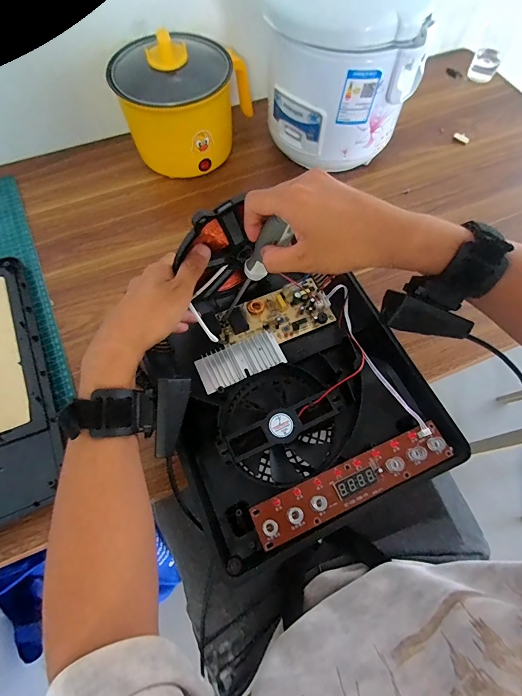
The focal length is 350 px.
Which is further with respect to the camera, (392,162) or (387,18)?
(392,162)

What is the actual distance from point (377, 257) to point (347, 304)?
0.608 ft

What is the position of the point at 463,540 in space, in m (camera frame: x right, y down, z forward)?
(0.275, 0.261, 0.469)

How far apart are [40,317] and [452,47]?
1036 millimetres

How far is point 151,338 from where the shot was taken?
28.7cm

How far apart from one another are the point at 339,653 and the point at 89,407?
0.30m

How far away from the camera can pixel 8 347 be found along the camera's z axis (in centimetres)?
42.5

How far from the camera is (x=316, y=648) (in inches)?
12.46

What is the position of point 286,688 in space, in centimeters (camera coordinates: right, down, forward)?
(2.1, 27.4, 27.8)

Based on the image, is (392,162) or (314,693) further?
(392,162)

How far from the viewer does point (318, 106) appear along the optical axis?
473 millimetres

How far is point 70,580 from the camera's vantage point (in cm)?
22.9

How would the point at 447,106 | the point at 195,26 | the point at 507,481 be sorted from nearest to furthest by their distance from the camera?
the point at 195,26, the point at 447,106, the point at 507,481

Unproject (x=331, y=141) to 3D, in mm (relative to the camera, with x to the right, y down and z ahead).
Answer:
(105, -306, 512)

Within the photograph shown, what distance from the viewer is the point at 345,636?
0.32 metres

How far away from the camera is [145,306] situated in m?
0.29

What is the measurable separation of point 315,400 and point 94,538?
234 mm

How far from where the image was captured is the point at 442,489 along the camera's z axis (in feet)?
1.64

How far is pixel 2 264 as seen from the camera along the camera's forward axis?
0.49 meters

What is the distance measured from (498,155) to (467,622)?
68.3cm

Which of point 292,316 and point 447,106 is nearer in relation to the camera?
point 292,316

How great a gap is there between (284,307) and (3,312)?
365mm

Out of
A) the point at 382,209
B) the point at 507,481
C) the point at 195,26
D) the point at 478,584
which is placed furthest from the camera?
the point at 507,481
